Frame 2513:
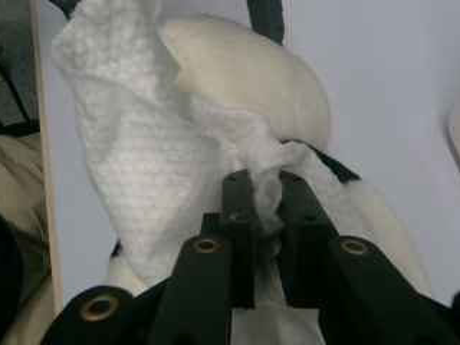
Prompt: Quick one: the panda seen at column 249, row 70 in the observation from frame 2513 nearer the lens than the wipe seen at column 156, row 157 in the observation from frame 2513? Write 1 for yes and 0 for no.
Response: 0

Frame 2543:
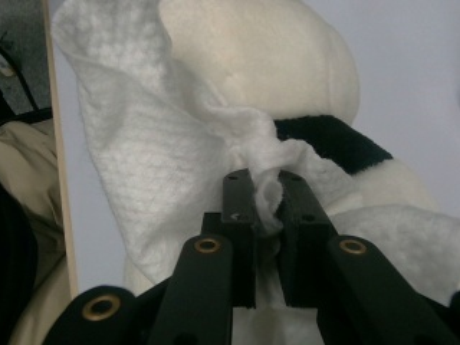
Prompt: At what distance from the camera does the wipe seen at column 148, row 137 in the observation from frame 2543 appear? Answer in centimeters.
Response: 10.0 cm

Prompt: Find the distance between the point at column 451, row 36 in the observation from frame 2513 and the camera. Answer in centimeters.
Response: 30.3 cm

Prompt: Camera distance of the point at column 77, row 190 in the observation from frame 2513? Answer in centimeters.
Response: 23.8 cm

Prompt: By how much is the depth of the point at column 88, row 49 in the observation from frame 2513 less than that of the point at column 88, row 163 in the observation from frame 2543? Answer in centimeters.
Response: 14.4 cm

